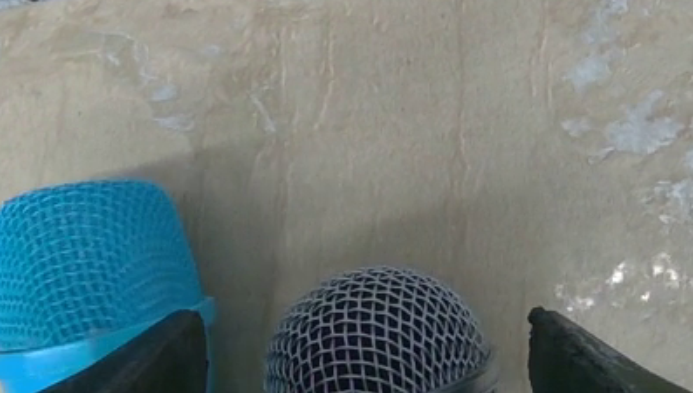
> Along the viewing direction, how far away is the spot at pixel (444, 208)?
Its depth is about 7.4 in.
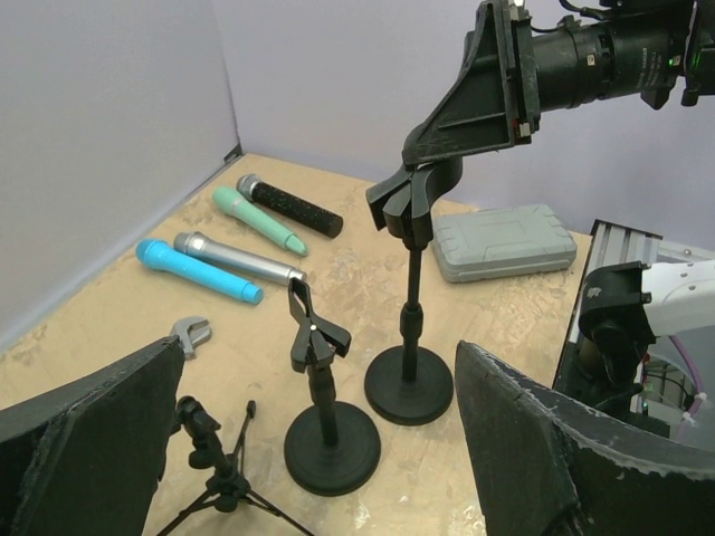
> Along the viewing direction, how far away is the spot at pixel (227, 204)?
Its depth is about 33.4 in.
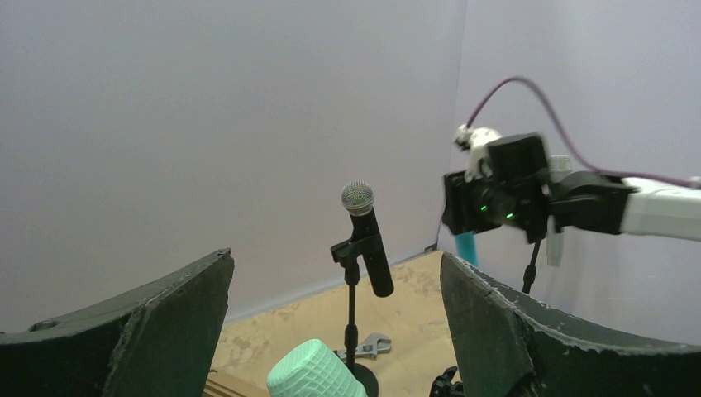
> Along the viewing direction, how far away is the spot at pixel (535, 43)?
Its depth is about 34.3 in.
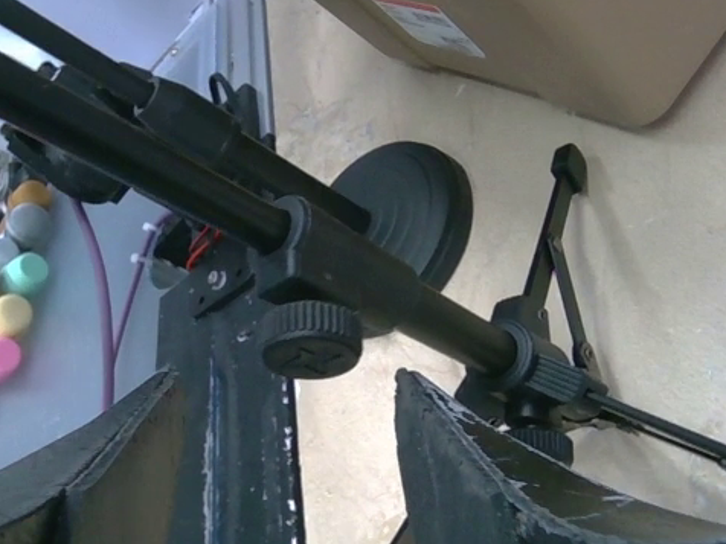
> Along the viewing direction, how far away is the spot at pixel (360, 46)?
Its depth is about 18.1 in.
